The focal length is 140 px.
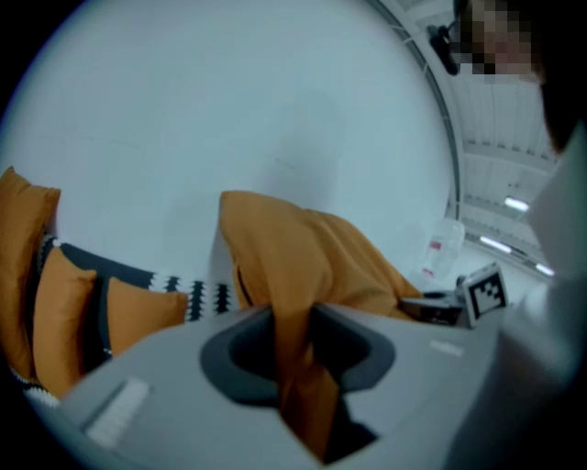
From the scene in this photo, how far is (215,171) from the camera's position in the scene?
27.1 centimetres

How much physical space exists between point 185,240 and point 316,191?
0.374 meters

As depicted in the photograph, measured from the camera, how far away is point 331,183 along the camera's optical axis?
411mm

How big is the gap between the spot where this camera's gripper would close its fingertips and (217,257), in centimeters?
29.5

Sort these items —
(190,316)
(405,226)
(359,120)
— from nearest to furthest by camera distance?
1. (190,316)
2. (359,120)
3. (405,226)

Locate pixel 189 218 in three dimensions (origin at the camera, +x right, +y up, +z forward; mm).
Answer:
(-239, 39, 272)

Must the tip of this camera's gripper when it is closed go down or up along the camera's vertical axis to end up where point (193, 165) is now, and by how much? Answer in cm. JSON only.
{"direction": "up", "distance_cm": 20.5}

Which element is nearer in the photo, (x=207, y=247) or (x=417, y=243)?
(x=207, y=247)

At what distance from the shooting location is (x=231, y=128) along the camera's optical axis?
254mm

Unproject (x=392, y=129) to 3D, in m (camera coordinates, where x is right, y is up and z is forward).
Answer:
(0.470, 0.503, 0.482)

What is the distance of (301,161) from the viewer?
349mm

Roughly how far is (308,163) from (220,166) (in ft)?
0.753

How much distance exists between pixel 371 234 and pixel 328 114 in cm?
50.8

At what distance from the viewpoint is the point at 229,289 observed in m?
0.339

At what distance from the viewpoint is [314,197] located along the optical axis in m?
0.398

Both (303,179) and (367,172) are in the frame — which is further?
(367,172)

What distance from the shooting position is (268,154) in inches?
12.17

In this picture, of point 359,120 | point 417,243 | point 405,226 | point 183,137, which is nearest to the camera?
point 183,137

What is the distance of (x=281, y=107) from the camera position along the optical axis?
0.928ft

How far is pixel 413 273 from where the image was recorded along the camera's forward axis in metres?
1.007

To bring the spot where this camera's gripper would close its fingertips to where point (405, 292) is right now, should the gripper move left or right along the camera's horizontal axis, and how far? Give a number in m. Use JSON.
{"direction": "right", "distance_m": 0.212}

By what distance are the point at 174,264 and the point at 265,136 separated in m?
0.390

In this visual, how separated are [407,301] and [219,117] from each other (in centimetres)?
53.6

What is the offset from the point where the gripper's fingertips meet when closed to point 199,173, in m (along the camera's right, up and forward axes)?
(-0.216, 0.190, 0.146)

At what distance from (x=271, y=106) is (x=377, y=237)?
2.171 ft

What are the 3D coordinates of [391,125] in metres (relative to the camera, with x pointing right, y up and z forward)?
(0.464, 0.523, 0.472)

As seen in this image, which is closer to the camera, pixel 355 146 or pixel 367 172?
pixel 355 146
